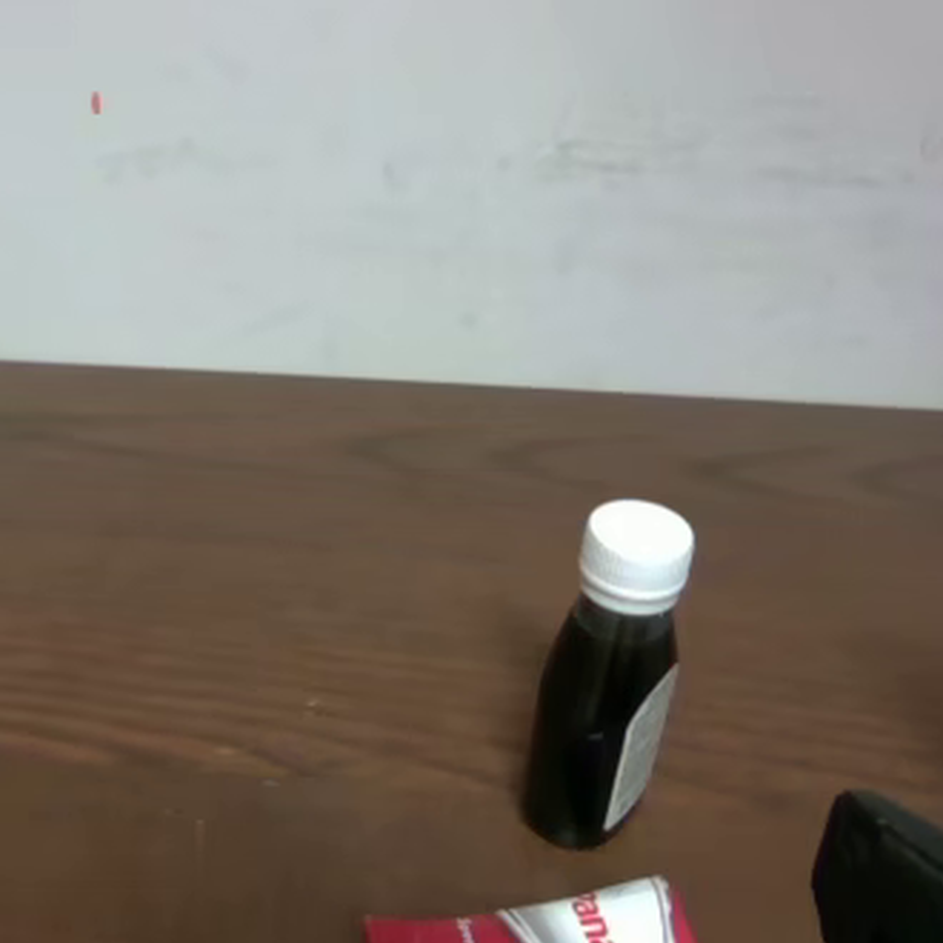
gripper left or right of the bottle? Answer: Left
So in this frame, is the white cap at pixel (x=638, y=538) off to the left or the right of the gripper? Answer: Right
